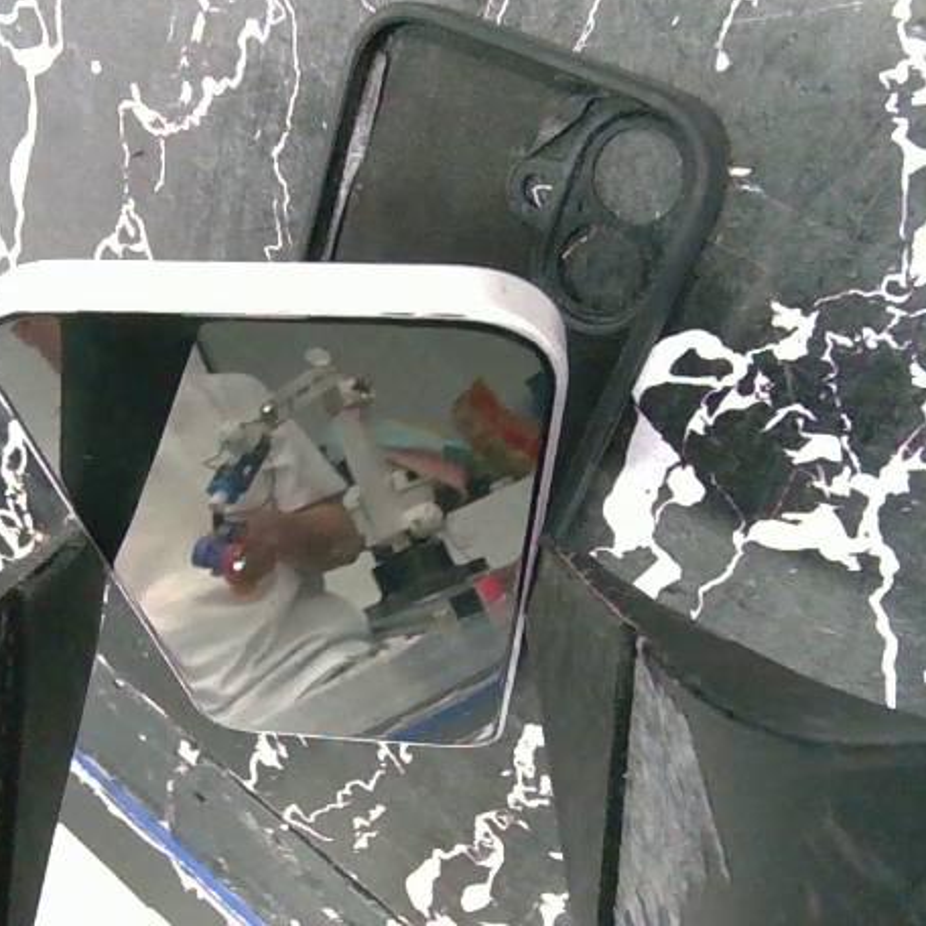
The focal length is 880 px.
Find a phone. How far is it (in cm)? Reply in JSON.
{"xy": [291, 433], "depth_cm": 11.4}
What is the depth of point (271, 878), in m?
0.320
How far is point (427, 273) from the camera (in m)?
0.098
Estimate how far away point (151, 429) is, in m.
0.115
